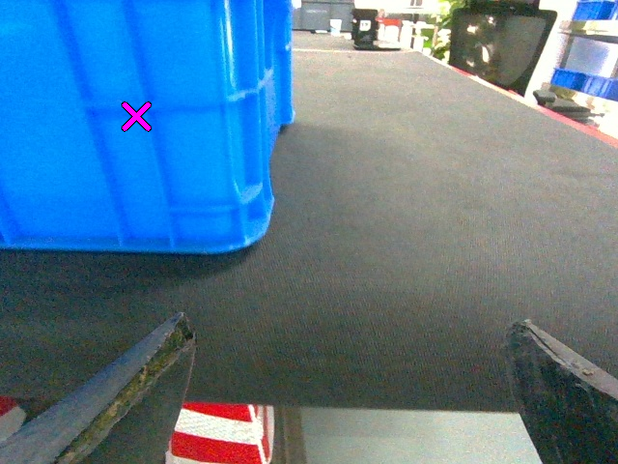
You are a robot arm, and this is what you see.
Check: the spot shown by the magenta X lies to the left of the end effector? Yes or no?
yes
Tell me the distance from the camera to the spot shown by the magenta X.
183 mm
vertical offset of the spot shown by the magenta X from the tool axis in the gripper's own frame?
up by 29 mm
